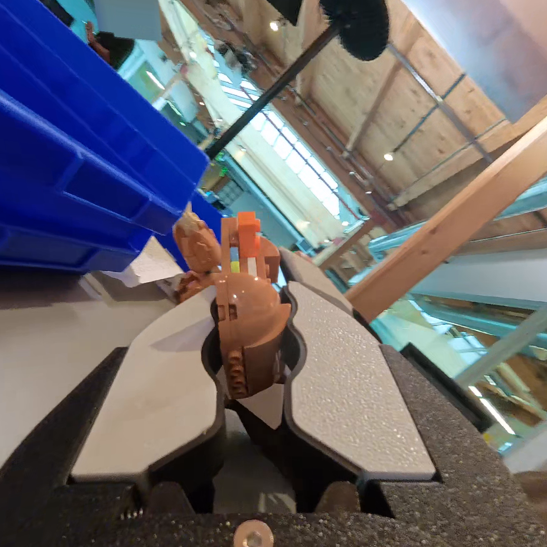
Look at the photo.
### Work out whether the surface at (137, 487) or the surface at (22, 323) is the more distant one.
The surface at (22, 323).

### Work out whether the surface at (318, 460) or the surface at (431, 337) is the more distant one.
The surface at (431, 337).

### Work out whether the surface at (444, 380) or the surface at (365, 14) is the more distant one.
The surface at (365, 14).

